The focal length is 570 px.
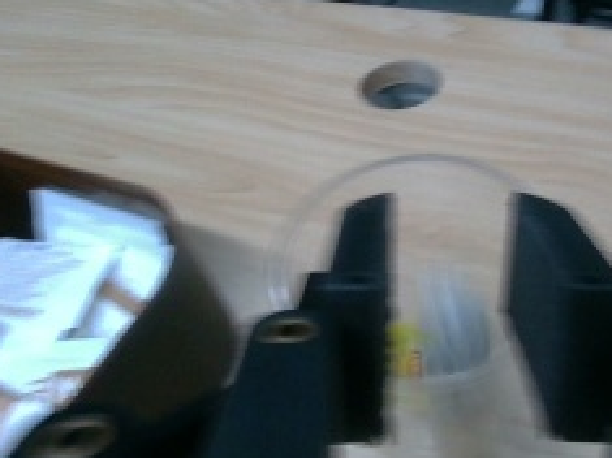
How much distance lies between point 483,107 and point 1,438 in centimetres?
25.9

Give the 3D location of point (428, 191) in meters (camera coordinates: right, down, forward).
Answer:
(0.035, -0.011, 0.159)

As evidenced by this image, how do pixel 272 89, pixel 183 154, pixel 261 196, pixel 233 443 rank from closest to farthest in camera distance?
pixel 233 443 → pixel 261 196 → pixel 183 154 → pixel 272 89

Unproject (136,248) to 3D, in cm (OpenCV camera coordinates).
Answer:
(-6.6, 0.8, 23.9)

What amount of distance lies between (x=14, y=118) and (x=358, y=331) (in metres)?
0.39

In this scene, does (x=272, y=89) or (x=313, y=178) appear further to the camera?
(x=272, y=89)

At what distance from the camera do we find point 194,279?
0.21 meters

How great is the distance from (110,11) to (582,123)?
38.6 centimetres

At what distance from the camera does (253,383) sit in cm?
6.5

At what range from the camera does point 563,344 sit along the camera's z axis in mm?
74

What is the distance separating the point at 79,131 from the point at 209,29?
0.12 meters

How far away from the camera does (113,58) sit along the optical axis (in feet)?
1.41

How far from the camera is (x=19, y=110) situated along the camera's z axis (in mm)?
411

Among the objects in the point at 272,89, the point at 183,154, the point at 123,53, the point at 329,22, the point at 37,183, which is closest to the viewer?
the point at 37,183

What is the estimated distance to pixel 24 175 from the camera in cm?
26.1

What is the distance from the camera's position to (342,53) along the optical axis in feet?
1.21

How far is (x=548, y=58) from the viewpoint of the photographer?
31.7cm

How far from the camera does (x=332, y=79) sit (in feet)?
1.15

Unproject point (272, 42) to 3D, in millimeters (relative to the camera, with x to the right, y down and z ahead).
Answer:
(-22, -129, 397)

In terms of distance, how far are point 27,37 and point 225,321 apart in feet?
1.20

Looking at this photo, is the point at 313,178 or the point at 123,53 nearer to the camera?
the point at 313,178

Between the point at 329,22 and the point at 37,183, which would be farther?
the point at 329,22

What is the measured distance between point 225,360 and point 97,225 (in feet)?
0.26
